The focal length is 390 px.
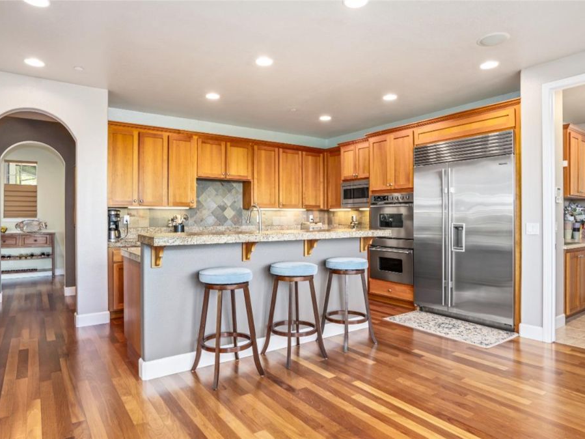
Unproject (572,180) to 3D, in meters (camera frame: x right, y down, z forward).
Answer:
(3.53, -0.49, 4.98)

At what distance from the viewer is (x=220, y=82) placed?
4150mm

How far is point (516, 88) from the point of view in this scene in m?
4.49

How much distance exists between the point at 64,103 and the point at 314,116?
3184 millimetres

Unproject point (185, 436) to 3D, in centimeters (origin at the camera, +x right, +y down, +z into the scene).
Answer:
(-58, 117, 209)

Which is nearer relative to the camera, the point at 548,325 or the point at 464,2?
the point at 464,2

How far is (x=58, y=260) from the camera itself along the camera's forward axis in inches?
306

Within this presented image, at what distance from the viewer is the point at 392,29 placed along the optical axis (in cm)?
300

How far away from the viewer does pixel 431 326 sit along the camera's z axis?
4.23 meters

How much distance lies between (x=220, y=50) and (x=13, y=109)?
7.48 ft

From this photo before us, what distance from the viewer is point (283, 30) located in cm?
299

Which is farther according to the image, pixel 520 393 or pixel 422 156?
pixel 422 156

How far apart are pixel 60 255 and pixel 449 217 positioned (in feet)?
24.1

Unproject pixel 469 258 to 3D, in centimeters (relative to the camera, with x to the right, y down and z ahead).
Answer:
(197, 43, 439)

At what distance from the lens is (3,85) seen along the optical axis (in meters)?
3.79

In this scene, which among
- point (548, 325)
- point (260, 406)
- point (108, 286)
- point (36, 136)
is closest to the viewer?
point (260, 406)

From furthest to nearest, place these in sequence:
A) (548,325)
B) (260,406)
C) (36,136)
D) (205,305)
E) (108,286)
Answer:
(36,136)
(108,286)
(548,325)
(205,305)
(260,406)

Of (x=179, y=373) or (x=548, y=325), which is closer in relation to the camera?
(x=179, y=373)

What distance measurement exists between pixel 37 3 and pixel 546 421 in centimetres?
413

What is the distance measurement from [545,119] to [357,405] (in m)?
3.18

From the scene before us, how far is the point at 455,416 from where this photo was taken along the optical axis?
2.32m

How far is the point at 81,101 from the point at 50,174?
4383mm

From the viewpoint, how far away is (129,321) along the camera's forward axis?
3.41m
